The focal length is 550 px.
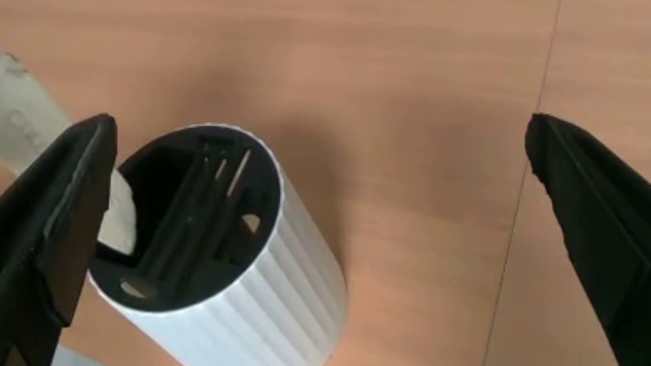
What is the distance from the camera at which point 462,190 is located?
55.4 centimetres

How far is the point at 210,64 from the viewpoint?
0.756 m

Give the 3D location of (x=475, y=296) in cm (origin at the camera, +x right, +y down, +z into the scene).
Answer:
(12.9, 9.7, 49.4)

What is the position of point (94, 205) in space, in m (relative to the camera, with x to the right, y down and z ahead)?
(-0.044, 0.004, 0.102)

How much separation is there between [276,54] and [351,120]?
0.562ft

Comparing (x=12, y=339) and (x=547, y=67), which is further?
(x=547, y=67)

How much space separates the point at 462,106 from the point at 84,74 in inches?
22.62

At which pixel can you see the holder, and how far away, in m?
(237, 294), 0.343 m

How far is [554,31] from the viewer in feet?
2.104

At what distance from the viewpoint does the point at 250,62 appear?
0.736 m

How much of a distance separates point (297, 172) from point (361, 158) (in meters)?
0.072

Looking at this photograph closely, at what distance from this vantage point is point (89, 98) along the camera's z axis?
0.784 metres

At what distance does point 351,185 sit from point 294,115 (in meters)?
0.132

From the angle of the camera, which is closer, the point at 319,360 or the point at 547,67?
the point at 319,360

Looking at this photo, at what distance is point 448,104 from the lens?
0.615 metres

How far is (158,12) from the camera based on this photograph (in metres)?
0.864

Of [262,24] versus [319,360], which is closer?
[319,360]

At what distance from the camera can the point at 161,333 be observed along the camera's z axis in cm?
35.0
